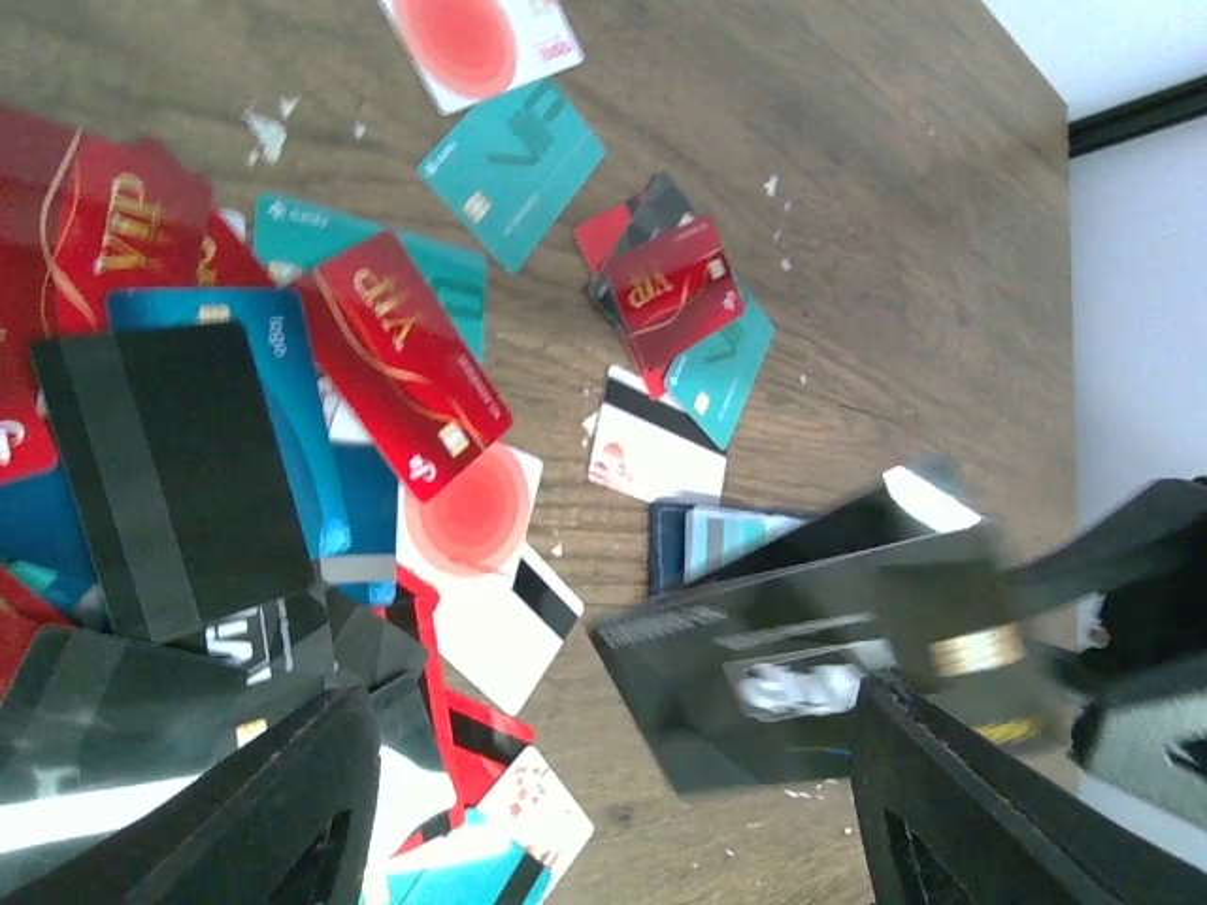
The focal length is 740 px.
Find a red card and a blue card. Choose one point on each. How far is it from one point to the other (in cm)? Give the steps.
Red card: pixel (391, 349), depth ≈ 26.0 cm
Blue card: pixel (510, 168), depth ≈ 30.2 cm
Offset in the image plane ≈ 8.8 cm
Depth offset = 30.2 - 26.0 = 4.2 cm
Distance = √(offset in the image plane² + depth offset²) = √(8.8² + 4.2²) = 9.8 cm
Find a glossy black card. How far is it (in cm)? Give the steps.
Location: (165, 438)
Opposite edges: (134, 331), (218, 619)
Apparent span = √((218 - 134)² + (619 - 331)²) = 300 px
True span ≈ 8.4 cm
Distance from the camera = focal length × true span / apparent span = 740 × 8.4 / 300 = 20.7 cm
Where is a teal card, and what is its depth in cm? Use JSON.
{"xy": [710, 378], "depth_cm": 37.2}
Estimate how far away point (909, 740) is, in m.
0.079
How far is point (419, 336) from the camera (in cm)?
26.8
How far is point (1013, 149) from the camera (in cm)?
67.4
